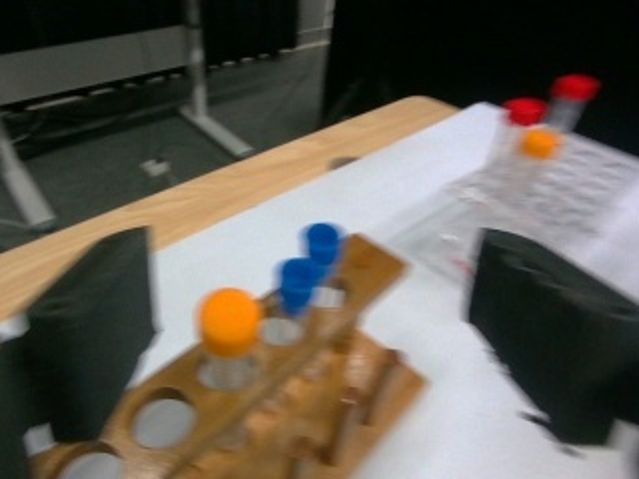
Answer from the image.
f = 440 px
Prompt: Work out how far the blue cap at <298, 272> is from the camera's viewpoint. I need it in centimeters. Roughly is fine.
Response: In this image, the depth of the blue cap at <298, 272> is roughly 16cm.

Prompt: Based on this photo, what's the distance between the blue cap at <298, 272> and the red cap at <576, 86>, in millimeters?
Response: The 3D distance between the blue cap at <298, 272> and the red cap at <576, 86> comes to 286mm.

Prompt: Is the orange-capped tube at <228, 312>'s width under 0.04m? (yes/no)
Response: yes

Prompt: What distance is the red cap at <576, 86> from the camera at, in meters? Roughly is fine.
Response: The depth of the red cap at <576, 86> is 0.31m.

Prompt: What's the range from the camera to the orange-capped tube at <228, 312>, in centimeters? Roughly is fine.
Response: From the viewpoint of this photo, the orange-capped tube at <228, 312> is 14cm away.

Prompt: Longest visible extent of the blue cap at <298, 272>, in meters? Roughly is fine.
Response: The longest side of the blue cap at <298, 272> is approximately 0.02m.

